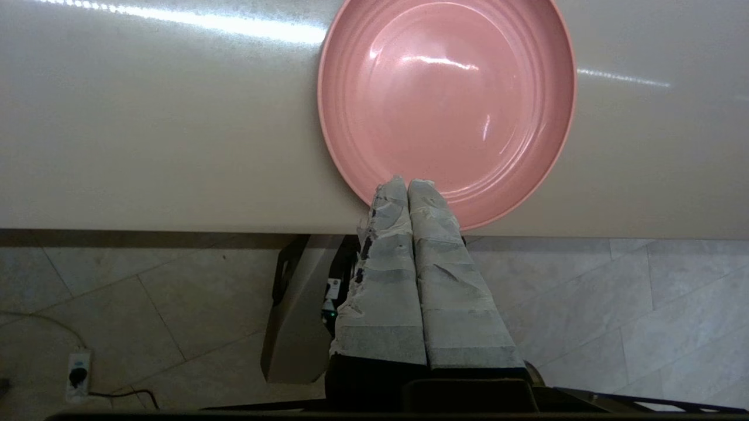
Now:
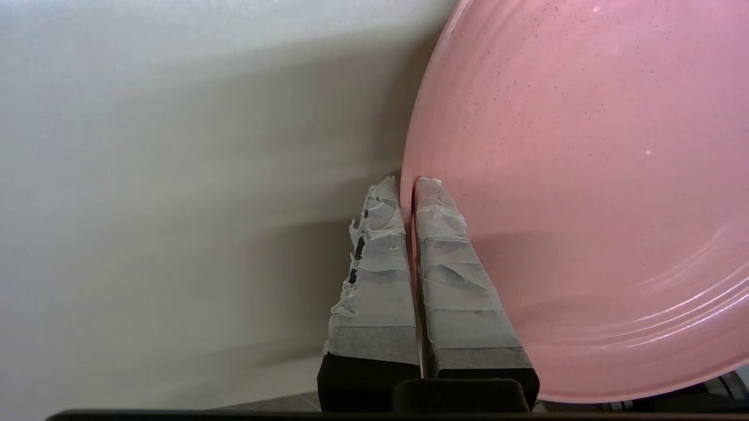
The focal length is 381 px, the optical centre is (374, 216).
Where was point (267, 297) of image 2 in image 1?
[226, 144]
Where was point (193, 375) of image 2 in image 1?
[159, 192]
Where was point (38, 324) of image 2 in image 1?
[75, 124]
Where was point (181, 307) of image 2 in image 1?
[172, 137]
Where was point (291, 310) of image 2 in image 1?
[237, 158]
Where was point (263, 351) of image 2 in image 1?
[211, 184]
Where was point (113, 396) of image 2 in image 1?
[96, 196]
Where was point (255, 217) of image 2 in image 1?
[235, 91]
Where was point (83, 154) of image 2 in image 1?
[158, 29]
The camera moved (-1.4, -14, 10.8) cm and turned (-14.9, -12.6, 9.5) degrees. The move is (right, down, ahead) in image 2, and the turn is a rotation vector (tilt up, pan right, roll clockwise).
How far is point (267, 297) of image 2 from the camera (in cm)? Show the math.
Match in image 1: (226, 144)
Lens distortion: small
With the camera's turn undone = (226, 144) rotated by (14.9, 12.6, -9.5) degrees = (291, 62)
Shift in y = 62 − 297 = -235 px
Pixels from centre = 62 − 216 = -154 px
Depth = (focal length × move down − pixels from centre × move ahead) / shift = (381 × (-14) − (-154) × 10.8) / (-235) = (-5334 − (-1663.2)) / (-235) = -3670.8 / (-235) = 15.6 cm
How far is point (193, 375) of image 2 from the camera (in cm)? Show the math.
Match in image 1: (159, 192)
Lens distortion: small
With the camera's turn undone = (159, 192) rotated by (14.9, 12.6, -9.5) degrees = (244, 124)
Shift in y = 124 − 375 = -251 px
Pixels from centre = 124 − 216 = -92 px
Depth = (focal length × move down − pixels from centre × move ahead) / shift = (381 × (-14) − (-92) × 10.8) / (-251) = (-5334 − (-993.6)) / (-251) = -4340.4 / (-251) = 17.3 cm
